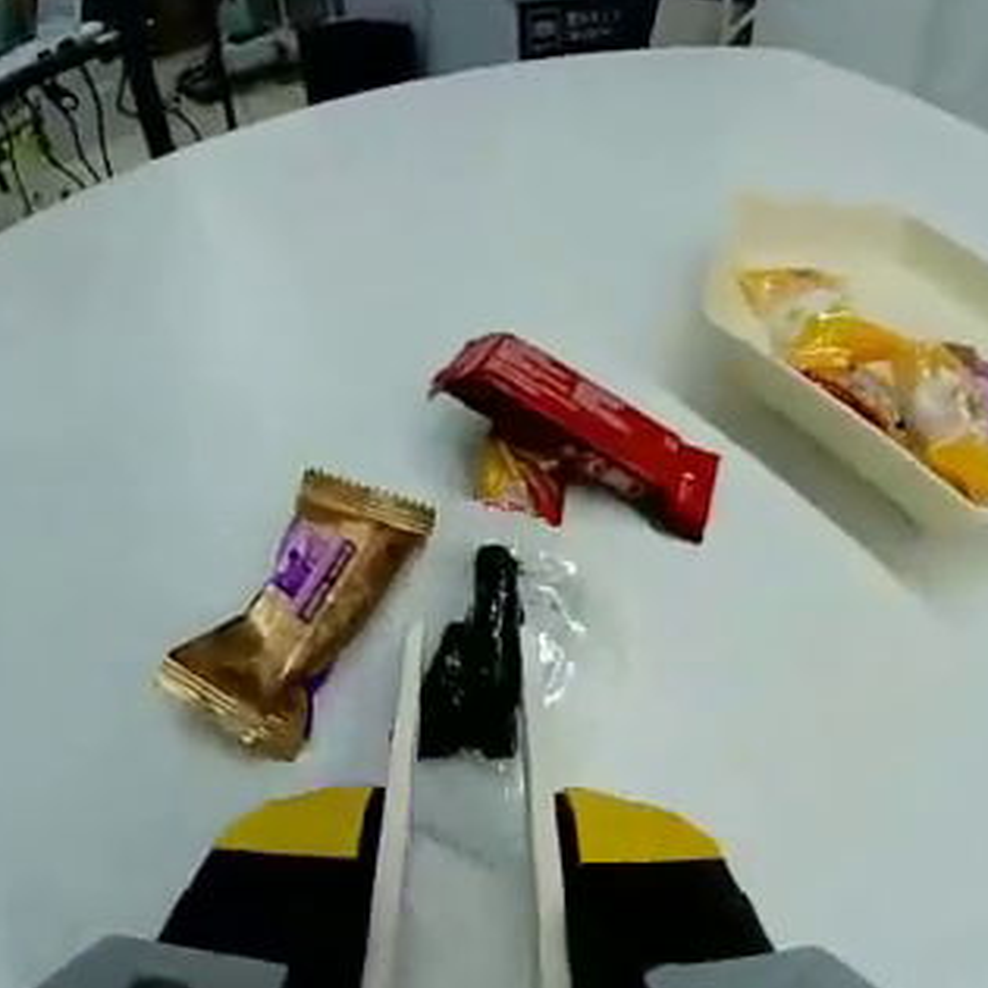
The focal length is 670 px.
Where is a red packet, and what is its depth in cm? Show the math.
Position in the image: (578, 431)
Edge pixels: (459, 356), (710, 504)
Apparent size = sqrt((710 - 459)^2 + (504 - 356)^2) = 291 px
Actual size: about 9.1 cm
Distance = focal length * actual size / apparent size = 670 * 9.1 / 291 = 21.0 cm
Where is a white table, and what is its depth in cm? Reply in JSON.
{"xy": [101, 337], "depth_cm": 29.9}
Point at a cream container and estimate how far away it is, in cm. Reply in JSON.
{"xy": [766, 227], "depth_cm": 27.9}
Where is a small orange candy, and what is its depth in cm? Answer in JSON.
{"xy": [509, 478], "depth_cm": 19.7}
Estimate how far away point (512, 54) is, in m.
1.80
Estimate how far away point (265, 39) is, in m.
3.50
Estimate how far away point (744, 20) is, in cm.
186.4
